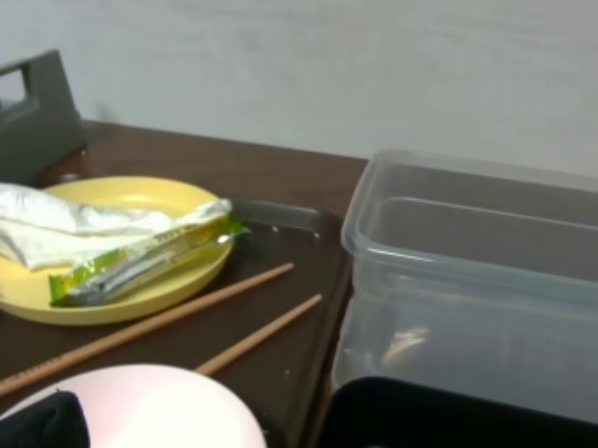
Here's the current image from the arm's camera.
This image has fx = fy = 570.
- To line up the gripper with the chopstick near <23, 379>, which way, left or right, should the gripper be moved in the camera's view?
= left
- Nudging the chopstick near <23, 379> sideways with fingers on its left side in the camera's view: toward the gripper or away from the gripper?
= toward the gripper
